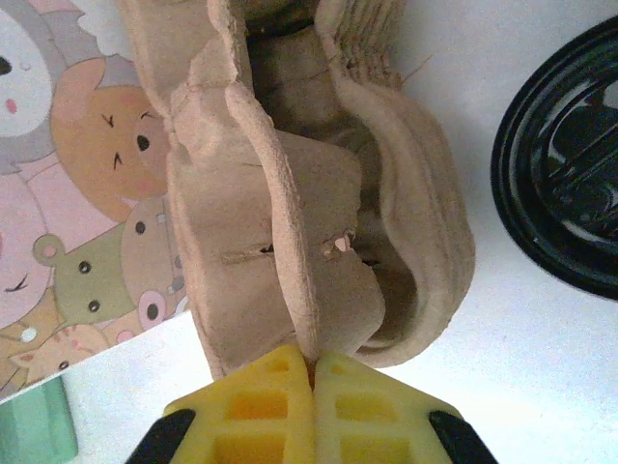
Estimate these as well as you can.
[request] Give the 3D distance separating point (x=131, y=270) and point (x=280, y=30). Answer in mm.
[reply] 129
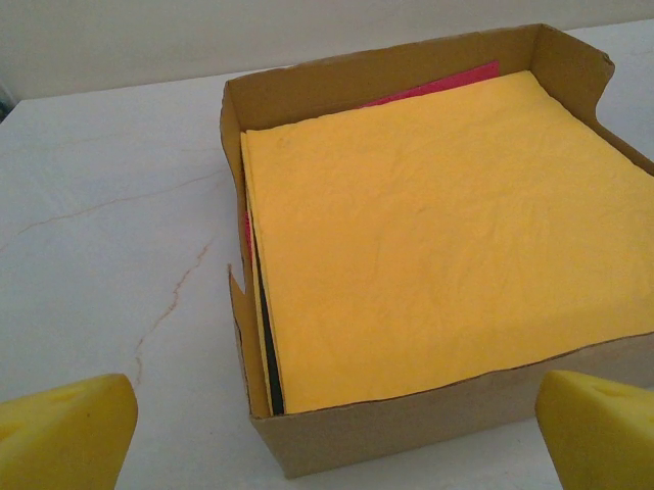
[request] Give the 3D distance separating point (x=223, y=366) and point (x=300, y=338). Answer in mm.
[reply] 42
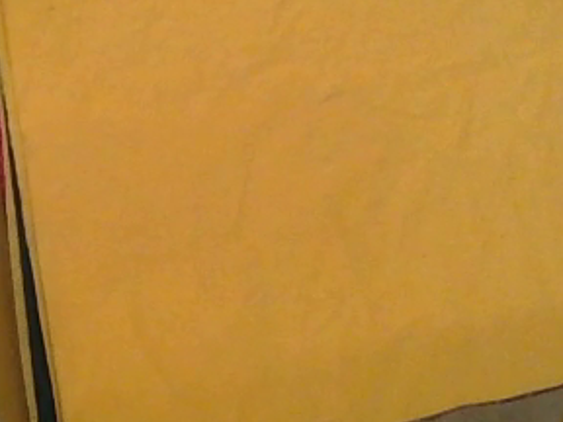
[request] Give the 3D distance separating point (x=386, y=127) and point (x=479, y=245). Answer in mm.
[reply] 39
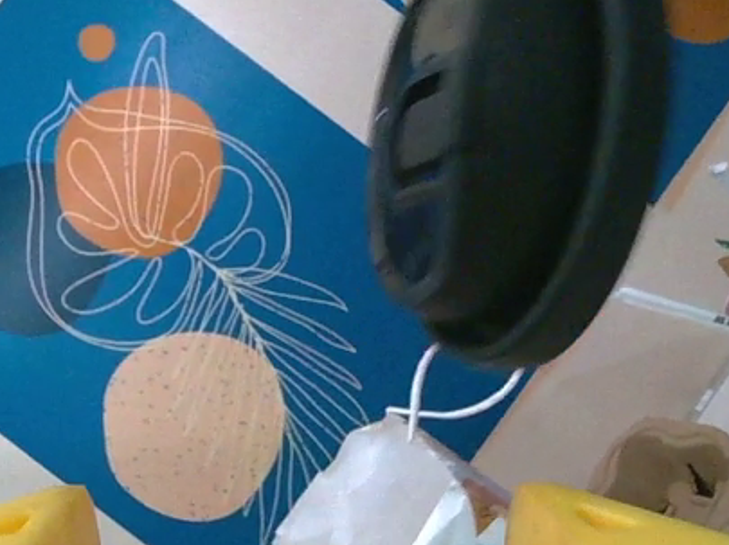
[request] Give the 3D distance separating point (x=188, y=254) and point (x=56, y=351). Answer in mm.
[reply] 150
